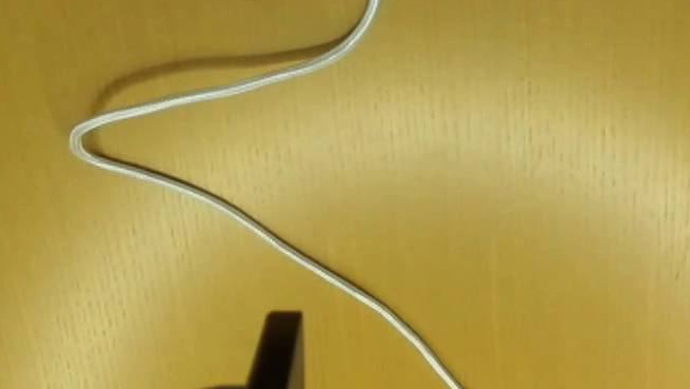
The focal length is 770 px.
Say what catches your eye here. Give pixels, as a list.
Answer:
- rope [379, 308]

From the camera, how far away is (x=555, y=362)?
532 millimetres

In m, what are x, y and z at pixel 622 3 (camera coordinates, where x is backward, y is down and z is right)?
(-0.456, -0.112, 0.163)

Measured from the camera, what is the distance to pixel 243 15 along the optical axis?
46.3cm

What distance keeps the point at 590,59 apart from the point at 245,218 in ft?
0.774

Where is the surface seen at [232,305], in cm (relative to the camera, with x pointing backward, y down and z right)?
(-52.2, 7.5, -7.6)

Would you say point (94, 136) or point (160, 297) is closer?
point (94, 136)

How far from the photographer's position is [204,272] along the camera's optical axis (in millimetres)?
514

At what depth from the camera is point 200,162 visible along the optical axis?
0.491 meters

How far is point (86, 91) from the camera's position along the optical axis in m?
0.478

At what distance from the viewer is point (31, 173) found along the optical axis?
495 mm

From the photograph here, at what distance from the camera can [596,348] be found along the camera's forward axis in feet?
1.733

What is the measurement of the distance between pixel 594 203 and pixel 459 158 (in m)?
0.094

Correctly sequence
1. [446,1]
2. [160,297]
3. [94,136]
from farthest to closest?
[160,297] → [94,136] → [446,1]

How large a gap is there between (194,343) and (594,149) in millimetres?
295

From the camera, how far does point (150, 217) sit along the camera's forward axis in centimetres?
50.3

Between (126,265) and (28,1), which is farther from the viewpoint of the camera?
(126,265)

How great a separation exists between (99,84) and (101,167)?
0.052m
